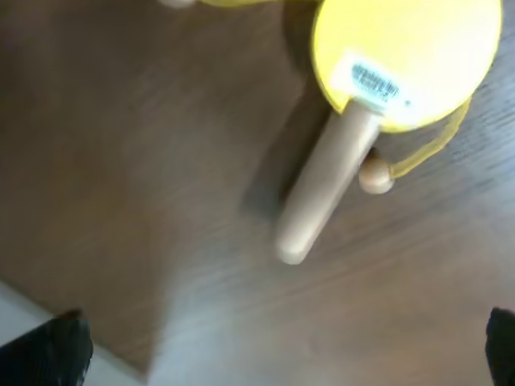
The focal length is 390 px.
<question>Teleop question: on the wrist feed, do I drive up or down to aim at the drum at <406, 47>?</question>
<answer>up</answer>
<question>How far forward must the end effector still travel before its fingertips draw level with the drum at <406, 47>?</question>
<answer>~0.035 m</answer>
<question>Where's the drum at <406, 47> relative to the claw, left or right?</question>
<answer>right</answer>
